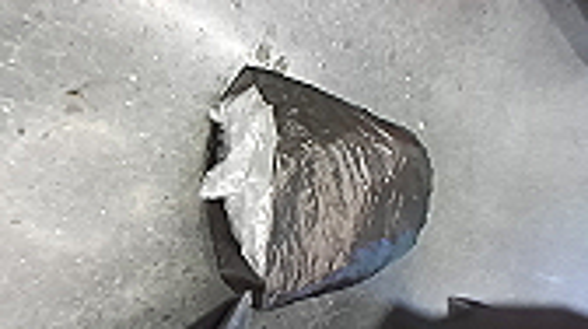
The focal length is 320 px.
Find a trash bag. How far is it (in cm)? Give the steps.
Pixel: (351, 194)
Opposite edges: (302, 298), (328, 93)
Apparent size = √((328 - 302)² + (298 - 93)²) = 207 px
True size ≈ 27.3 cm
Depth = focal length · true size / apparent size = 320 · 27.3 / 207 = 42.2 cm
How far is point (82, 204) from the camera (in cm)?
44.6
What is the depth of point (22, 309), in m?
0.418
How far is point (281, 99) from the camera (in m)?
0.412
